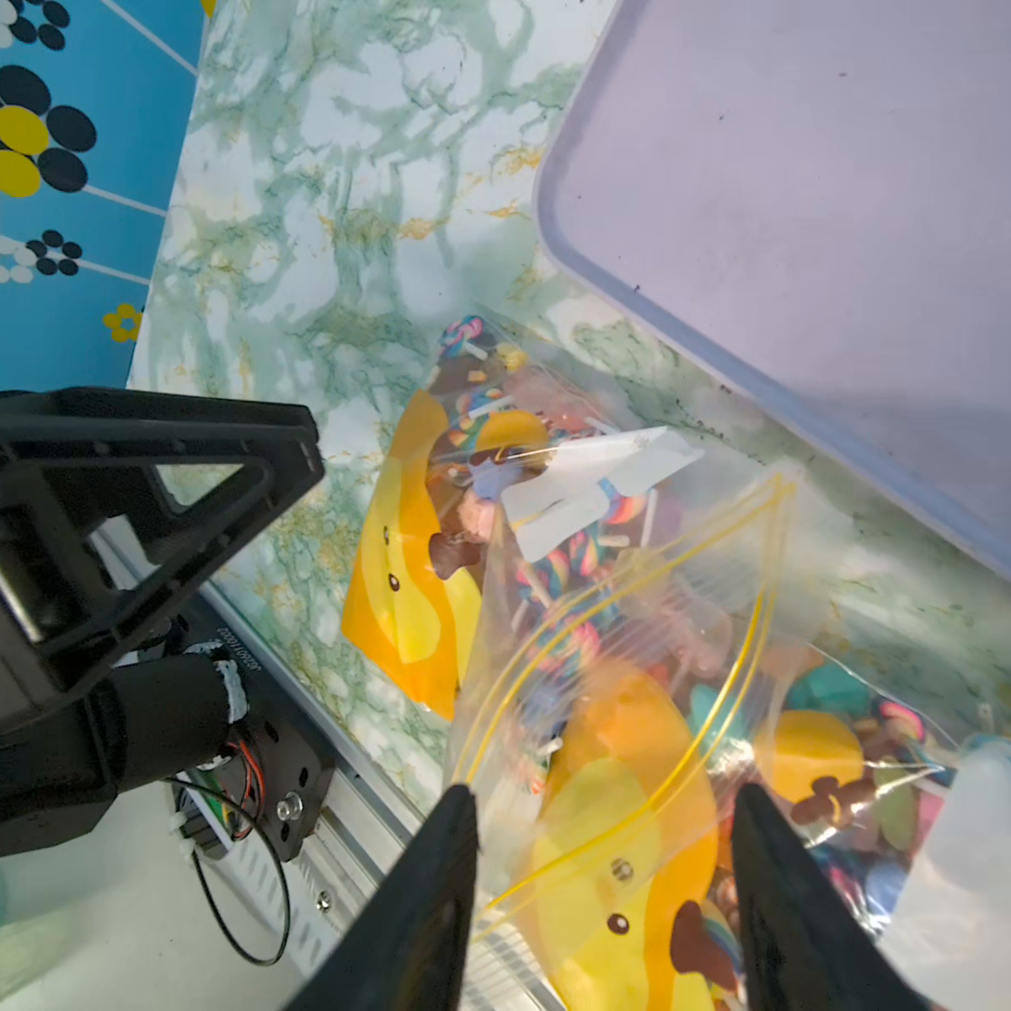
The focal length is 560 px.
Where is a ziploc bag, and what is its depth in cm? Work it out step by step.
Location: (621, 697)
Opposite edges: (461, 699), (754, 750)
Size in the image = √((754 − 461)² + (750 − 699)²) = 297 px
Real size ≈ 10.2 cm
Depth = focal length × real size / size in the image = 560 × 10.2 / 297 = 19.2 cm
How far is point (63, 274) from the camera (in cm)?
44.4
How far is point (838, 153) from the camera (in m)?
0.195
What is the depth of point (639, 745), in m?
0.182
